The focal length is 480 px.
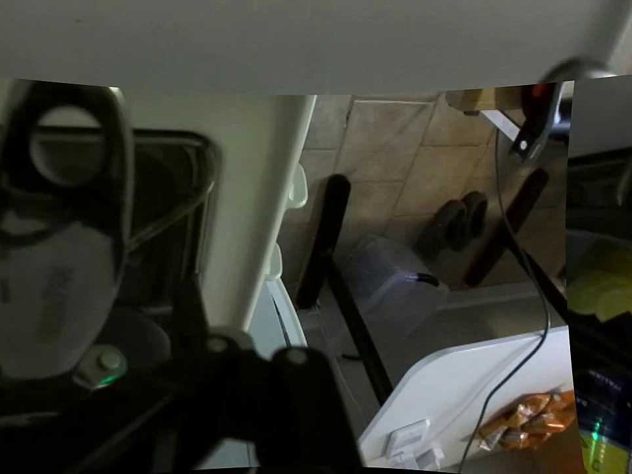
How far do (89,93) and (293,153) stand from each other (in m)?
0.106

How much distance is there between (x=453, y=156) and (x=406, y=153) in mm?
133

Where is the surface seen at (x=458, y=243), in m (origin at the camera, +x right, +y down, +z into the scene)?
(0.428, 0.021, 1.466)

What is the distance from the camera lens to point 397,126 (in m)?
1.161

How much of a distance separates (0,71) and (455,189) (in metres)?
1.242

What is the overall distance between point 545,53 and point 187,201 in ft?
0.671

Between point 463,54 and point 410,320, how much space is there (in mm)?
1078

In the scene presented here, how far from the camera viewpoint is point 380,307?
4.143 feet

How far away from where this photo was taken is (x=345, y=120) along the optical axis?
1.123m

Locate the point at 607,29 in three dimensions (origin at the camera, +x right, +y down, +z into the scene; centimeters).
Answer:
(13.9, -9.9, 23.5)

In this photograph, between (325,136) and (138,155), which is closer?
(138,155)

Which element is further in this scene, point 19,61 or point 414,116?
point 414,116

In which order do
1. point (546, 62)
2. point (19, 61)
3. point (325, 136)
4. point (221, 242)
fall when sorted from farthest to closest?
point (325, 136)
point (221, 242)
point (546, 62)
point (19, 61)

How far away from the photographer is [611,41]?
0.240 metres

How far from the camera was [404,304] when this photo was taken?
4.090ft

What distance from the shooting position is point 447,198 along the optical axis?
1357 mm

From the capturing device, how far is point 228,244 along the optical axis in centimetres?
30.9

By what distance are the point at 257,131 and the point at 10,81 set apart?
117 millimetres

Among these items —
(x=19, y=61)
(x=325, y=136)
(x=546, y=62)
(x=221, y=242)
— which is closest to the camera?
(x=19, y=61)

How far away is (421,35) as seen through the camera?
0.751 feet

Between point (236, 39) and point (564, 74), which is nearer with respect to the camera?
point (236, 39)

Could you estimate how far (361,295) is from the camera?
1296 mm

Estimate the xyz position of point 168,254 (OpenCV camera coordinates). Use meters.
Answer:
(-0.094, 0.011, 0.306)
